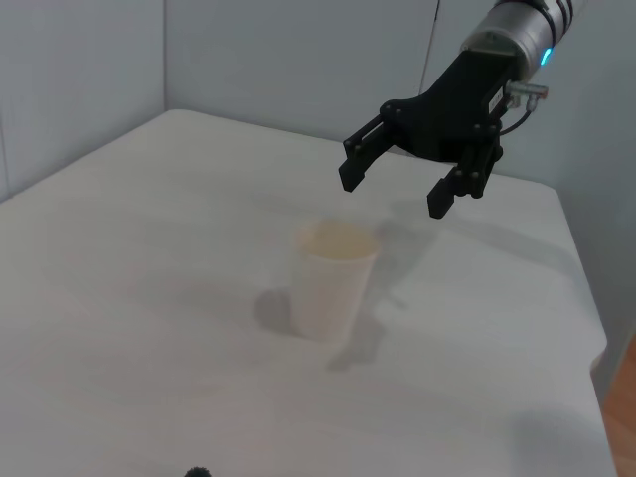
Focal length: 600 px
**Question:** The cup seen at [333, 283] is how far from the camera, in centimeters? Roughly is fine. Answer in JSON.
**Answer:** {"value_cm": 45}

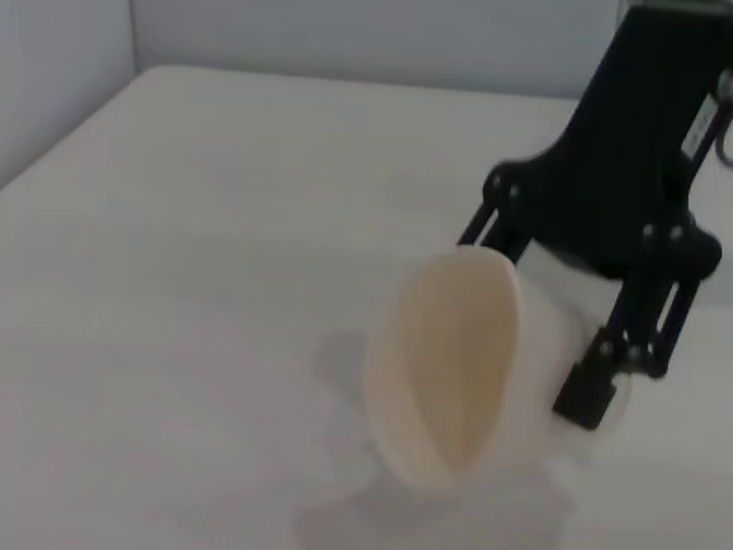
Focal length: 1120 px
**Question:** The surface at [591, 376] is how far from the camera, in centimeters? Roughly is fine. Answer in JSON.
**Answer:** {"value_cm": 39}

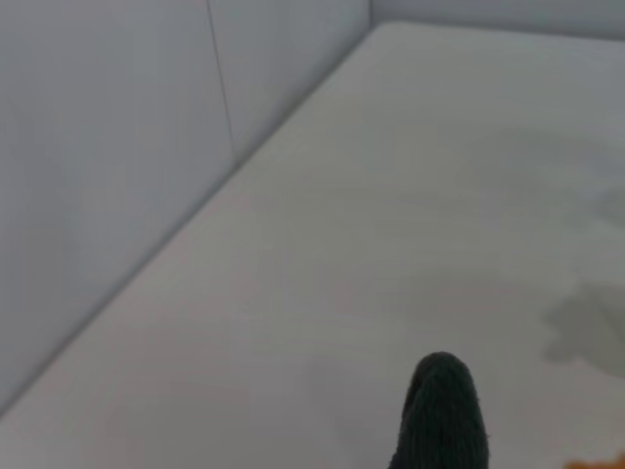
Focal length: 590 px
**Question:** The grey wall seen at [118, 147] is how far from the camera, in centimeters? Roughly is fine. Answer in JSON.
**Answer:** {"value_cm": 40}

